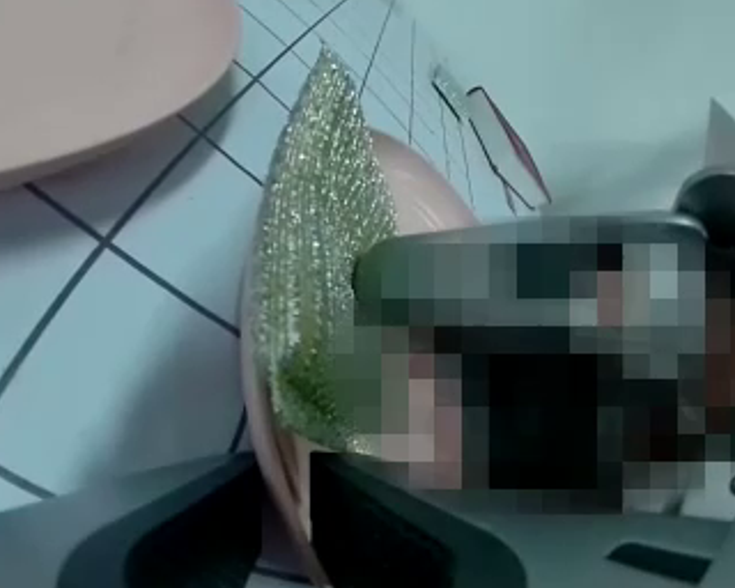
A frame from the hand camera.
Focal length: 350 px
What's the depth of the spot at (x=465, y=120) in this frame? around 54.1cm
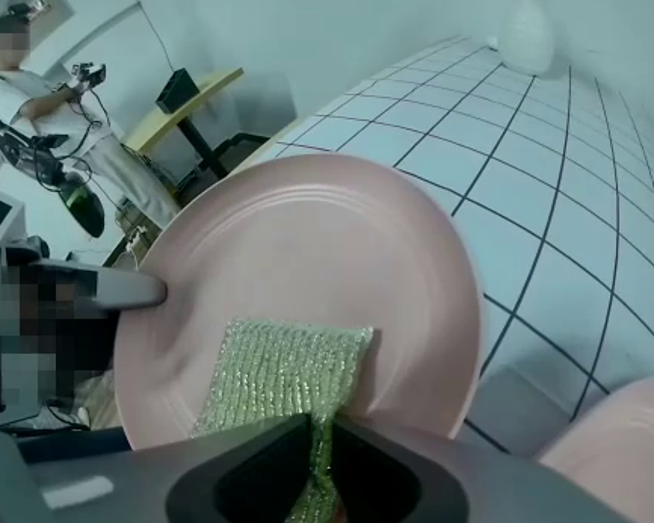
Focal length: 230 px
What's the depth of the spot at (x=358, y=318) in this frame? around 13.5cm
